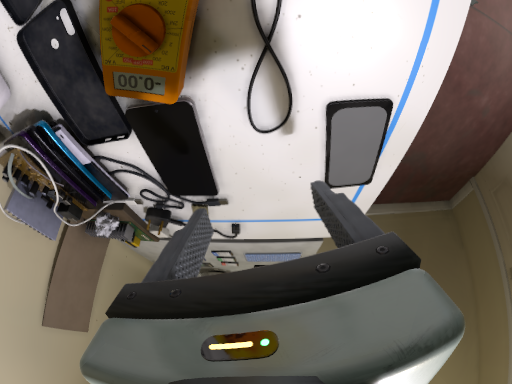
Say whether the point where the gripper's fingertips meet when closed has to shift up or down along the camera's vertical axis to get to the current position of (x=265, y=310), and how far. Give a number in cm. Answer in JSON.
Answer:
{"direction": "down", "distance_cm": 2.0}

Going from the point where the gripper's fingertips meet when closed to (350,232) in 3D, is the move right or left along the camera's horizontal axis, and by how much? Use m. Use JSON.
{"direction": "right", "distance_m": 0.041}

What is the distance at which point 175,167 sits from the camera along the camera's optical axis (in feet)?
0.831

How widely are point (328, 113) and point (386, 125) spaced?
6.7 centimetres

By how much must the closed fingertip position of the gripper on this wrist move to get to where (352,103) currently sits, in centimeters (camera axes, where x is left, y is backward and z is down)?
(-8.3, 0.8, -9.3)

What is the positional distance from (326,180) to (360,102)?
12.3cm

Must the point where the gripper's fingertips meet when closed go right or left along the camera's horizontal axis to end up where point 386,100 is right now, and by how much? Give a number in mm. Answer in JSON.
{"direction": "right", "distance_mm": 116}

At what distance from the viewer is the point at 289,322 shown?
4.8 cm

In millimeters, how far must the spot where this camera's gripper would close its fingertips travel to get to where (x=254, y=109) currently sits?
89

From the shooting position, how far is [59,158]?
0.196 m

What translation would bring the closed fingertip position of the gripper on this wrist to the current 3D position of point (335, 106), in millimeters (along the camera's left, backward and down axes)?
(-68, 3, -90)

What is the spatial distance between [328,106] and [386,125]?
0.069m

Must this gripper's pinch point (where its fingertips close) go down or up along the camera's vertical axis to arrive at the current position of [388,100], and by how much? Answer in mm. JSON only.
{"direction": "up", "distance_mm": 98}

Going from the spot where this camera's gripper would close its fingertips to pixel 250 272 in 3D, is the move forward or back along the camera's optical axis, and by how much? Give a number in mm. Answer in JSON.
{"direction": "back", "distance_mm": 113}

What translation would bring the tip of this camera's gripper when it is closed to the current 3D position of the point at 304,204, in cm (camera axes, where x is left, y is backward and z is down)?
(-7.1, -15.4, 0.6)

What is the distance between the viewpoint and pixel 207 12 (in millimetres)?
117

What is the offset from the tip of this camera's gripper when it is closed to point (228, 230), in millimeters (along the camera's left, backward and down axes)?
(58, -247, 62)

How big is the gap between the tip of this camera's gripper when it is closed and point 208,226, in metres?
0.046

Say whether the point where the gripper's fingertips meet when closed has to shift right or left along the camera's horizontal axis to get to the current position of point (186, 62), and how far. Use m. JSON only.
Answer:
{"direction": "left", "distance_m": 0.057}

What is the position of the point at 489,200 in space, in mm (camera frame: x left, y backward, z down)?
(-2062, -1196, 75)
